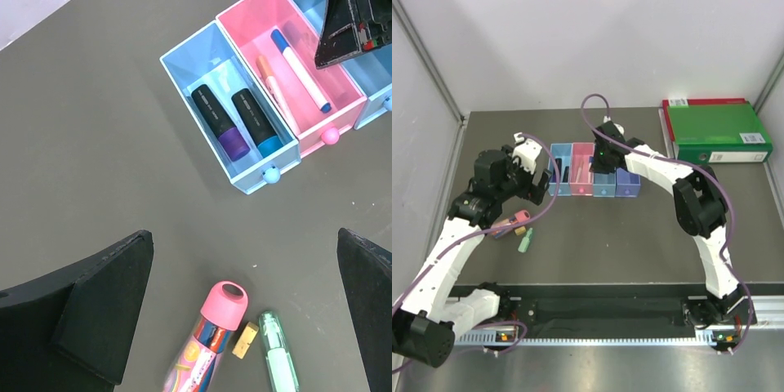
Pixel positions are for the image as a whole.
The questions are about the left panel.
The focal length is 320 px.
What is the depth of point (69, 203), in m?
0.416
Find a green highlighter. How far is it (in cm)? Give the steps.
Pixel: (279, 364)
Opposite edges: (265, 355), (288, 350)
Apparent size = √((288 - 265)² + (355 - 350)²) = 24 px
Actual size ≈ 2.5 cm
Distance = focal length · actual size / apparent size = 320 · 2.5 / 24 = 33.3 cm
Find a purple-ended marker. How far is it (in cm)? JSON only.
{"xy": [219, 121], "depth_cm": 37.9}
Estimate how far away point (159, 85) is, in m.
0.422
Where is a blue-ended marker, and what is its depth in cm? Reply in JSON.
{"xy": [256, 121], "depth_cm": 36.6}
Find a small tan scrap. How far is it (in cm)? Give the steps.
Pixel: (244, 339)
Opposite edges: (236, 356), (254, 323)
Apparent size = √((254 - 236)² + (356 - 323)²) = 38 px
Actual size ≈ 3.7 cm
Distance = focal length · actual size / apparent size = 320 · 3.7 / 38 = 31.2 cm
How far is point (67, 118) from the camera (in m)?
0.439
